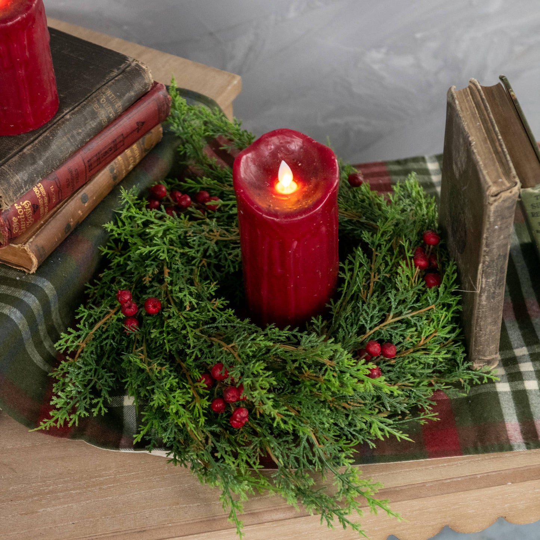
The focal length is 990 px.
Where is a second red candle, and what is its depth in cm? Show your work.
Position in the image: (287, 226)
Endpoints: (286, 129), (289, 323)
Span in pixels = √((289 − 286)² + (323 − 129)²) = 194 px
True span ≈ 13.5 cm
Distance = focal length × true span ÷ span in pixels = 990 × 13.5 ÷ 194 = 68.9 cm
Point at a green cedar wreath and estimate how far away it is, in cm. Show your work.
Position in the image: (268, 368)
Endpoints: (87, 303), (488, 378)
Span in pixels = √((488 − 87)² + (378 − 303)²) = 408 px
True span ≈ 30.1 cm
Distance = focal length × true span ÷ span in pixels = 990 × 30.1 ÷ 408 = 73.0 cm
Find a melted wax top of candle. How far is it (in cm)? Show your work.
Position in the image: (302, 167)
Endpoints: (235, 173), (336, 173)
Span in pixels = 336 − 235 = 101 px
True span ≈ 7.0 cm
Distance = focal length × true span ÷ span in pixels = 990 × 7.0 ÷ 101 = 68.6 cm
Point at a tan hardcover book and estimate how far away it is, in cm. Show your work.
Position in the image: (480, 204)
Endpoints: (476, 81), (480, 366)
Span in pixels = √((480 − 476)² + (366 − 81)²) = 285 px
True span ≈ 20.0 cm
Distance = focal length × true span ÷ span in pixels = 990 × 20.0 ÷ 285 = 69.5 cm
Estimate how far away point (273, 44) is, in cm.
119.1
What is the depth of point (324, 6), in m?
1.148
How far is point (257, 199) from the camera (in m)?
0.666
